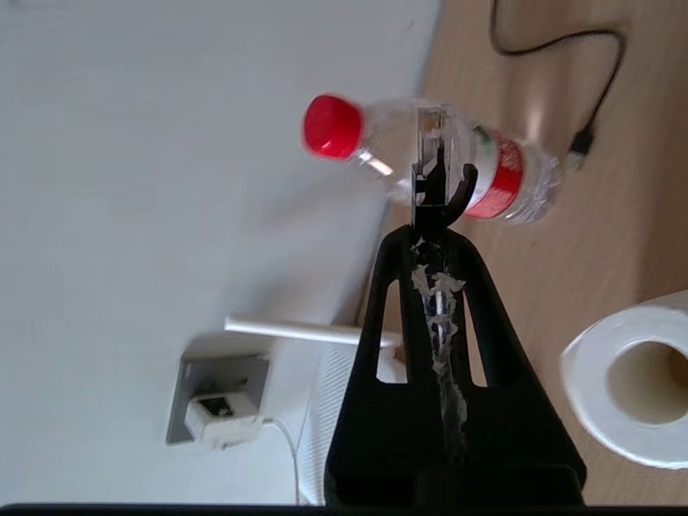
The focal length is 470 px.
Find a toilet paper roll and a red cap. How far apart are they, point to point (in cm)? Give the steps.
Toilet paper roll: pixel (667, 420), depth ≈ 22.8 cm
Red cap: pixel (332, 120), depth ≈ 23.9 cm
Offset in the image plane ≈ 22.5 cm
Depth offset = 23.9 − 22.8 = 1.1 cm
Straight-line distance = √(offset in the image plane² + depth offset²) = √(22.5² + 1.1²) = 22.5 cm
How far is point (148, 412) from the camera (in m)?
0.45
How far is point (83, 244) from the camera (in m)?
0.37
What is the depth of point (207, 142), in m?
0.40
